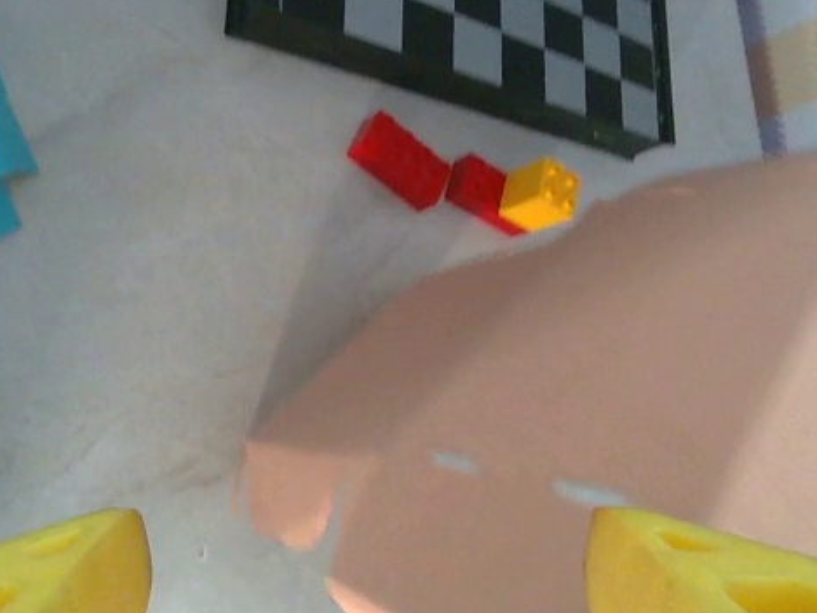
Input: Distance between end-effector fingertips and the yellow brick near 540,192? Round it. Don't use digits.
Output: Thirty-seven centimetres
